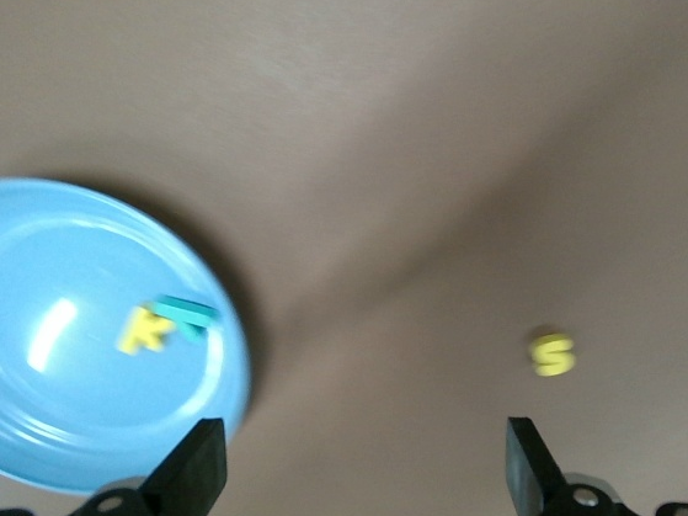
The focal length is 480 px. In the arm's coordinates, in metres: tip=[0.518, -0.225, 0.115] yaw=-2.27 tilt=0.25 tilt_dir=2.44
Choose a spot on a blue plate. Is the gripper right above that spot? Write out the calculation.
Blue plate: pixel (74, 415)
Where the gripper would land: (379, 285)
Offset right in the picture ≈ -0.195 m
Offset up in the picture ≈ -0.080 m
Picture right, in the arm's axes = (cos(yaw), sin(yaw)) = (cos(-2.27), sin(-2.27)) = (-0.644, -0.765)
Picture up, in the arm's axes = (-sin(yaw), cos(yaw)) = (0.765, -0.644)
Move = offset right · picture right + offset up · picture up = -0.195 · (-0.644, -0.765) + (-0.080) · (0.765, -0.644) = (0.064, 0.201) m
New position = tip + move = (0.518, -0.225) + (0.064, 0.201) = (0.582, -0.024) m
Distance to move = √(0.064² + 0.201²) = 0.211 m
Lined up (within 0.02 m)? 0.211 ≥ 0.02, so no
